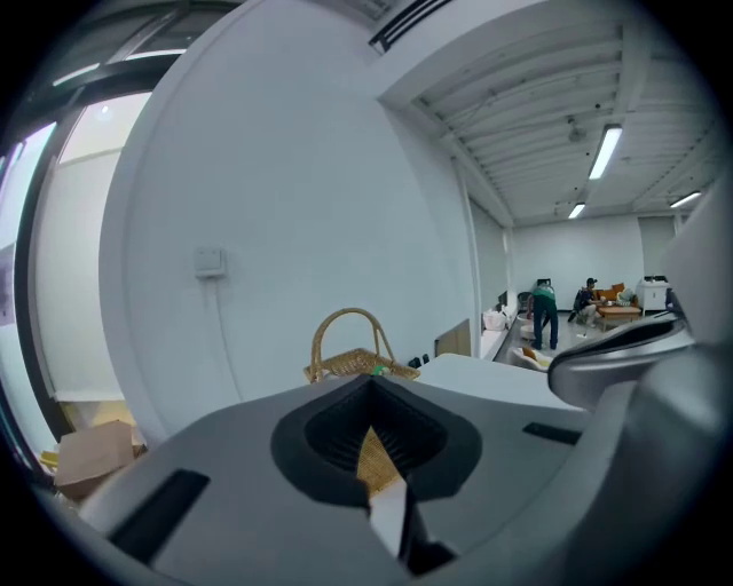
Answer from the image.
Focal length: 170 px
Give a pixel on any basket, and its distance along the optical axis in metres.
x=348, y=365, 0.393 meters
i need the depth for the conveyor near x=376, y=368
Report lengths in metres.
I don't see the conveyor anywhere in the frame.
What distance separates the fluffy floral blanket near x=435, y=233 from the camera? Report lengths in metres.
I don't see the fluffy floral blanket anywhere in the frame.
